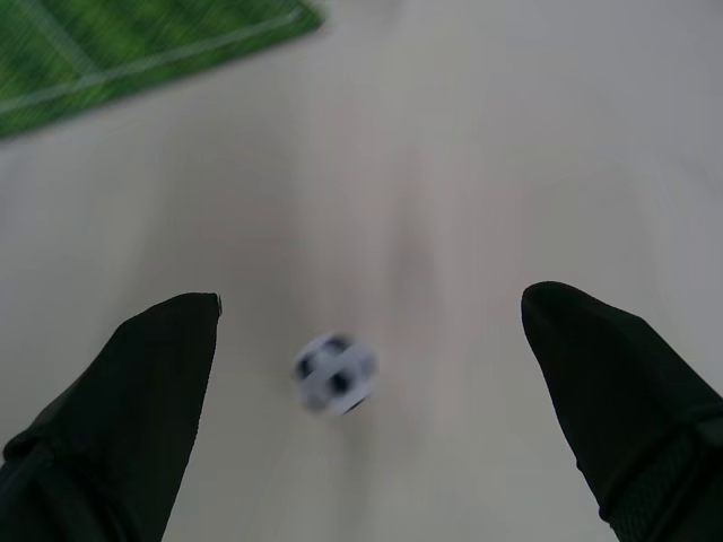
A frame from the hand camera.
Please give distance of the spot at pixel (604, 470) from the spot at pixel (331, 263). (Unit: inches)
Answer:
Estimated: 4.8 inches.
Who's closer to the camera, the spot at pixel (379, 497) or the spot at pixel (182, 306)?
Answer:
The spot at pixel (182, 306) is closer.
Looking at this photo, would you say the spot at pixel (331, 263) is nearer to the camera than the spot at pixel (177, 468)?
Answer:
no
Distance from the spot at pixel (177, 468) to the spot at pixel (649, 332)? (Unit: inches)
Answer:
3.2 inches or so.
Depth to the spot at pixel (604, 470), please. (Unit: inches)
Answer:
Roughly 2.7 inches.
